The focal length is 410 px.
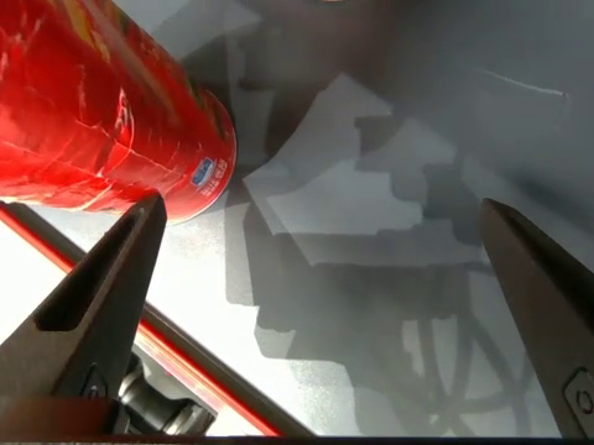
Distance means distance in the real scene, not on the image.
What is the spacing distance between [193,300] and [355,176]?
9.2 cm

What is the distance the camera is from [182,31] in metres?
0.200

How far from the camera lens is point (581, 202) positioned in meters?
0.179

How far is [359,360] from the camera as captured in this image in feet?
0.562

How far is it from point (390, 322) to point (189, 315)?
0.288ft

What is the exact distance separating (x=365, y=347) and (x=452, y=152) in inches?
3.79

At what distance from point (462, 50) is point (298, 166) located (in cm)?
9.3

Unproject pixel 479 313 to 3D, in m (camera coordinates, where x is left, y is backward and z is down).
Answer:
(-0.079, -0.173, 0.039)

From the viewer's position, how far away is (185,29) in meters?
0.200

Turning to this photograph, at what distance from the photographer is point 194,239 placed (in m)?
0.184

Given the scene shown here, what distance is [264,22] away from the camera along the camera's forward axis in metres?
0.196

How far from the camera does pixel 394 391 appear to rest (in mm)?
169

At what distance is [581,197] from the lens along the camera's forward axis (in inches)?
7.07

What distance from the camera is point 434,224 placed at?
0.591 ft

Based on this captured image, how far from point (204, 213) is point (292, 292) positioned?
0.054m

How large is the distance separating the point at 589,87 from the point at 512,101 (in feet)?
0.114

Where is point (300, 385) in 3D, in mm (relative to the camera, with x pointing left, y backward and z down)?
(-1, -171, 69)

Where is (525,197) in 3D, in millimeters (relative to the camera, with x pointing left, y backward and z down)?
(-103, -181, -11)
